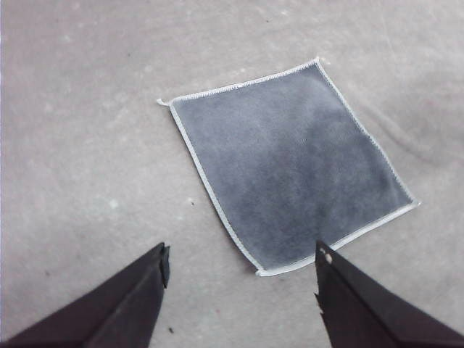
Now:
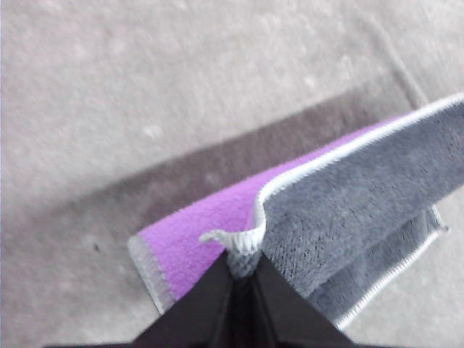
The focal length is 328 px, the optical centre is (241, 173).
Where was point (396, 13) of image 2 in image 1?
[368, 79]
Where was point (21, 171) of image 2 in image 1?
[162, 172]
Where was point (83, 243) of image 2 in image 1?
[187, 201]
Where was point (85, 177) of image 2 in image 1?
[187, 174]
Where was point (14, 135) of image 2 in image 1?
[159, 159]
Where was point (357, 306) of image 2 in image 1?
[342, 241]
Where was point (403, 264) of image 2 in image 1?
[380, 222]
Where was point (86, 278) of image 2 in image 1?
[188, 215]
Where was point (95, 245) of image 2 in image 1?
[192, 202]
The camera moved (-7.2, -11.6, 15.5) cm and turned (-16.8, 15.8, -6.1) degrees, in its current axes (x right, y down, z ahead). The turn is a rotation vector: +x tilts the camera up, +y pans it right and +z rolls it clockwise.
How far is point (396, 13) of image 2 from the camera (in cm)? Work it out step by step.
Same point in image 1: (368, 79)
Lens distortion: small
With the camera's turn undone = (368, 79) rotated by (16.8, -15.8, 6.1) degrees = (296, -16)
Shift in x = 296 - 396 = -100 px
Pixels from centre = 296 - 241 = 55 px
Depth = (focal length × move right - pixels from centre × move ahead) / shift = (328 × (-7.2) - 55 × 15.5) / (-100) = (-2361.6 - 852.5) / (-100) = -3214.1 / (-100) = 32.1 cm
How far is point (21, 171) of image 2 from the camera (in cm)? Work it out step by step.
Same point in image 1: (162, 172)
Lens distortion: small
With the camera's turn undone = (162, 172) rotated by (16.8, -15.8, 6.1) degrees = (55, 51)
Shift in y = 51 - 171 = -120 px
Pixels from centre = 51 - 173 = -122 px
Depth = (focal length × move down - pixels from centre × move ahead) / shift = (328 × (-11.6) - (-122) × 15.5) / (-120) = (-3804.8 - (-1891)) / (-120) = -1913.8 / (-120) = 15.9 cm
